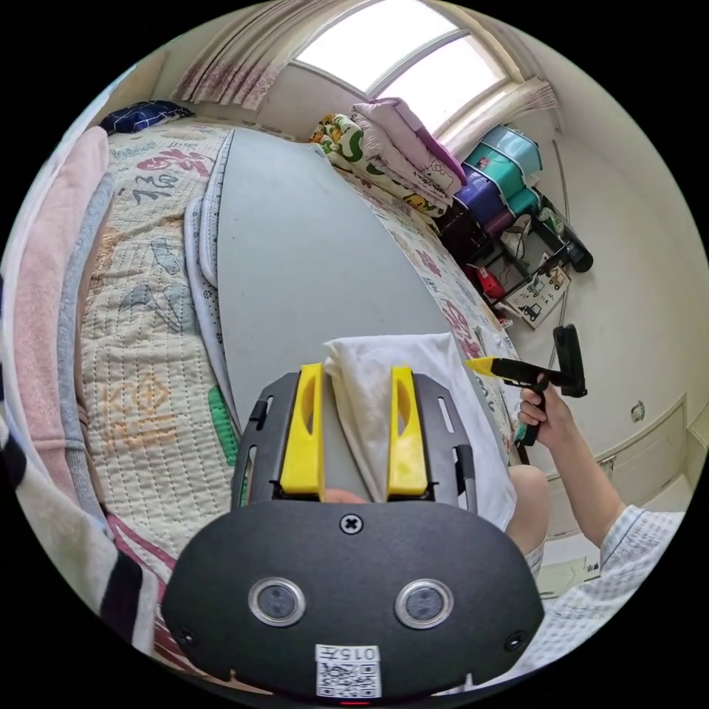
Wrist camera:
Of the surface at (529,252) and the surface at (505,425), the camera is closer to the surface at (505,425).
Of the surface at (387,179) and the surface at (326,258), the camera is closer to the surface at (326,258).
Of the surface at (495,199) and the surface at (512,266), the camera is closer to the surface at (495,199).
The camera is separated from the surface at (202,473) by 0.2 m.
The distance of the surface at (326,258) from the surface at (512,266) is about 4.0 m.
